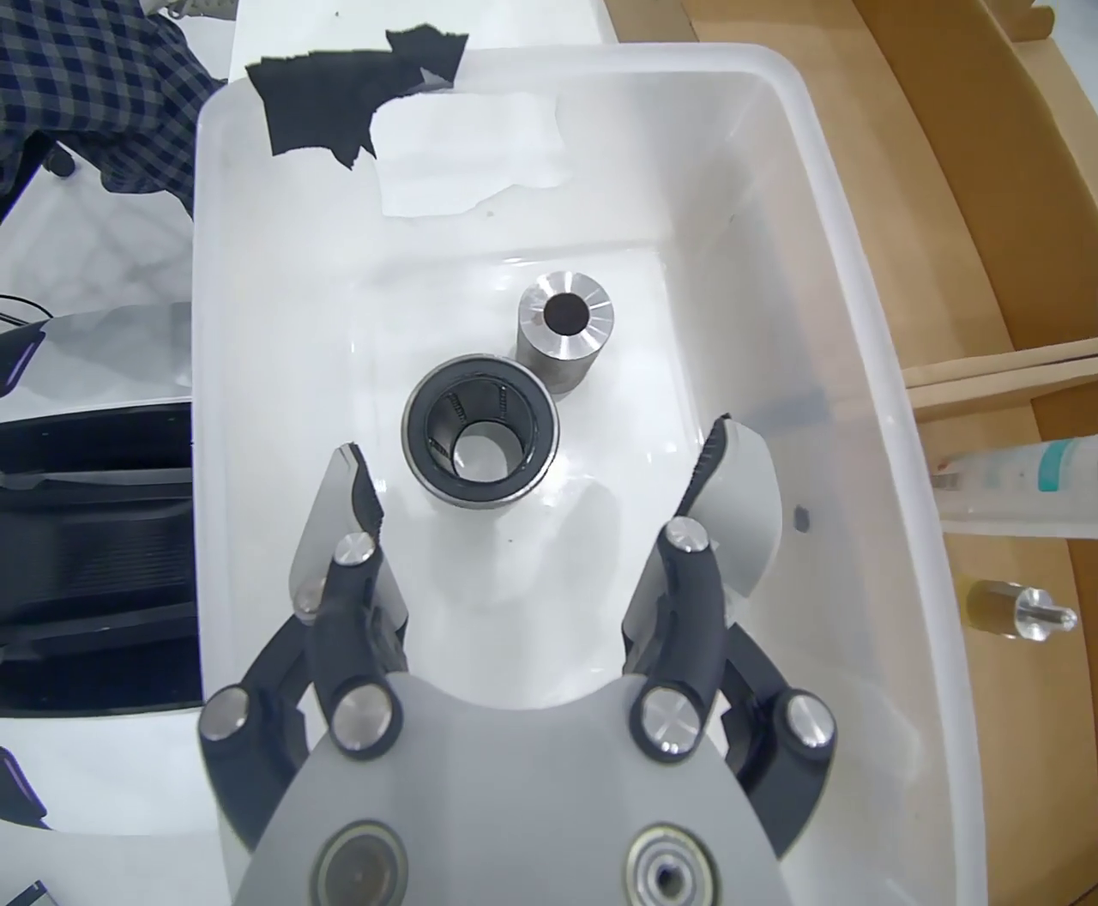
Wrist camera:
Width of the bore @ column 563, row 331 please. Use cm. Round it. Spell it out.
Two centimetres.
